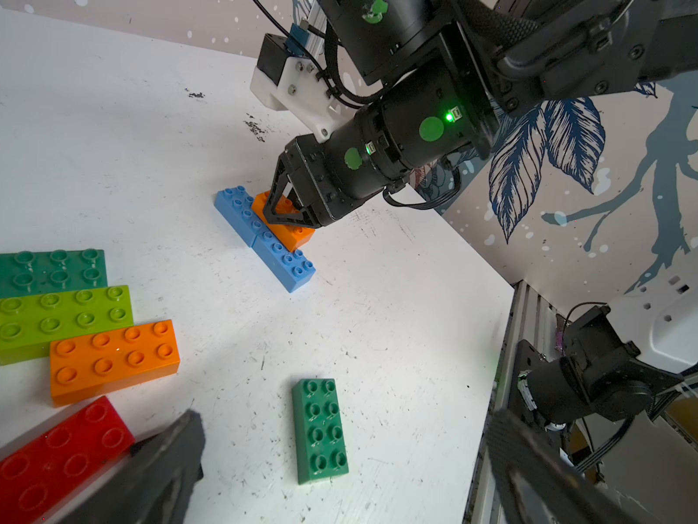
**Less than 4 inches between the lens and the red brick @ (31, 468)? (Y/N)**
N

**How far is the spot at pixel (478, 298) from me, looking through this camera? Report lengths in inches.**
20.0 inches

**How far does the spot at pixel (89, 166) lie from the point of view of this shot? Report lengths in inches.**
10.7 inches

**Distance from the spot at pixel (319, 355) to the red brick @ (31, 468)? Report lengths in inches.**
7.4 inches

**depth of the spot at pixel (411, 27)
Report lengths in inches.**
6.2 inches

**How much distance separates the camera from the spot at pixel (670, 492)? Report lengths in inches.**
17.9 inches

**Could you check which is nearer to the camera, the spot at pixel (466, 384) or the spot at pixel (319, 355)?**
the spot at pixel (319, 355)

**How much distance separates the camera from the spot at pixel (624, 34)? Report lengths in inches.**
5.4 inches

